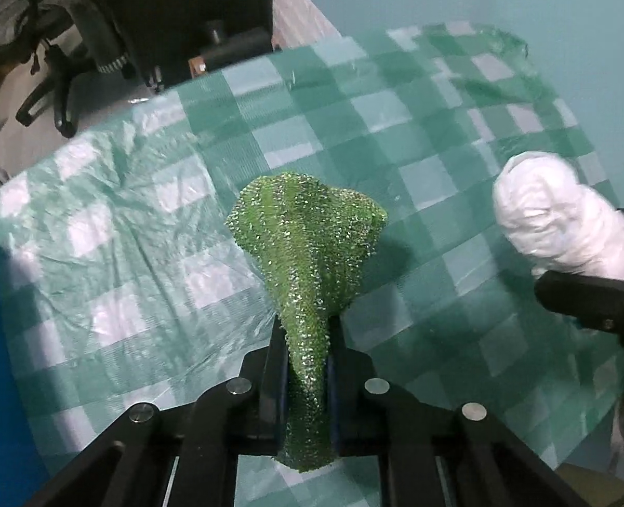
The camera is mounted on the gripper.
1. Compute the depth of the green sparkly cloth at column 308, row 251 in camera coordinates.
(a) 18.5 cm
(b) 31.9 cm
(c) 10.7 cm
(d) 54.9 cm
(c) 10.7 cm
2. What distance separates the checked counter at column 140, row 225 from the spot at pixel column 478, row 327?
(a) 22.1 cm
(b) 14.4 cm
(a) 22.1 cm
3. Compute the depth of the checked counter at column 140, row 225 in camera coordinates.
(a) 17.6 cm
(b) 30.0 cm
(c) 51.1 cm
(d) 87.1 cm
(a) 17.6 cm
